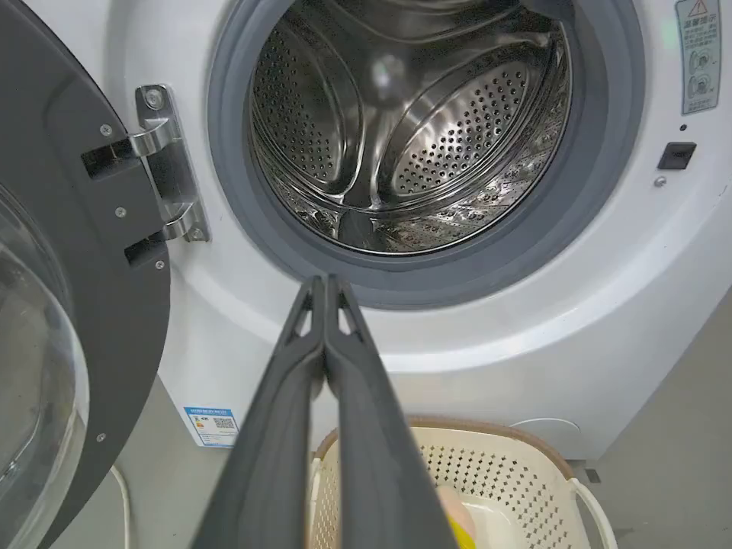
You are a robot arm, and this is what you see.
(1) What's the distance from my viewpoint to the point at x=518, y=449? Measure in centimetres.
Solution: Looks like 47.6cm.
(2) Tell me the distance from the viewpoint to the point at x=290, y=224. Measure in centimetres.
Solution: Estimated at 41.4cm.
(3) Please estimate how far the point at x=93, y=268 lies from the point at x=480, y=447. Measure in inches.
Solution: Around 18.7in.
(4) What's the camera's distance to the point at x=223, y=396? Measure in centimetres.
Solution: Estimated at 48.4cm.
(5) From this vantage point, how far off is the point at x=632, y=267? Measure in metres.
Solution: It's about 0.364m away.
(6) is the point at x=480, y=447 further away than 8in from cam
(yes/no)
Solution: Yes.
